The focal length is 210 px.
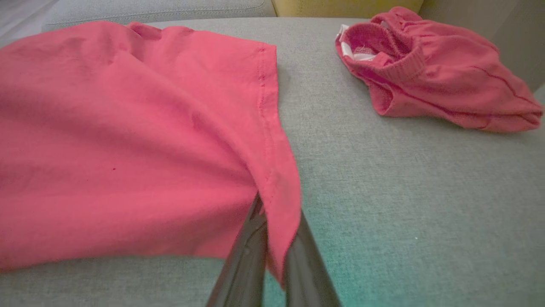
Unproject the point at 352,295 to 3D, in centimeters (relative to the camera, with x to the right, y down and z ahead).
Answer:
(4.3, 6.7, 11.2)

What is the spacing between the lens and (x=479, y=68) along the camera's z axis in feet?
0.510

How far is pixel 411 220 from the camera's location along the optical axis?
0.434 feet

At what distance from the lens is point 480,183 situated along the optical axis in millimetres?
148

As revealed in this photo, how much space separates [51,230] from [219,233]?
0.303 ft

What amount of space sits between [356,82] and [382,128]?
62mm

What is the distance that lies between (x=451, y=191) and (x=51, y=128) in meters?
0.290

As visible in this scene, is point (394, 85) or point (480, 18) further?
point (480, 18)

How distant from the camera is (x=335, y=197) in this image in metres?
0.139

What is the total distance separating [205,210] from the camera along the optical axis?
121mm

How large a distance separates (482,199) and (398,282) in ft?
0.298

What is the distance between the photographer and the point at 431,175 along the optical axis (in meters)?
0.150

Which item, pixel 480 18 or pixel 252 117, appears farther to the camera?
pixel 480 18

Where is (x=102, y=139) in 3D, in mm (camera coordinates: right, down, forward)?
(-120, -21, 144)

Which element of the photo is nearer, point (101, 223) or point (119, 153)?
point (101, 223)

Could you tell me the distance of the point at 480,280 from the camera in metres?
0.114

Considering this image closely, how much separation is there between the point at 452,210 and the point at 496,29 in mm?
427

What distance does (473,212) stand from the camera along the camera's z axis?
136 millimetres

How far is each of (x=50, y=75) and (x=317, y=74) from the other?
9.40 inches

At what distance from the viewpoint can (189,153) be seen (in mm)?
139

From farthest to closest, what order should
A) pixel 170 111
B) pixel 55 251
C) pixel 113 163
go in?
1. pixel 170 111
2. pixel 113 163
3. pixel 55 251

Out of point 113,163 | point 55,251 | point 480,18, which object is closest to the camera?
point 55,251

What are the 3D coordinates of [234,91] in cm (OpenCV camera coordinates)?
(-3.3, -6.8, 18.1)
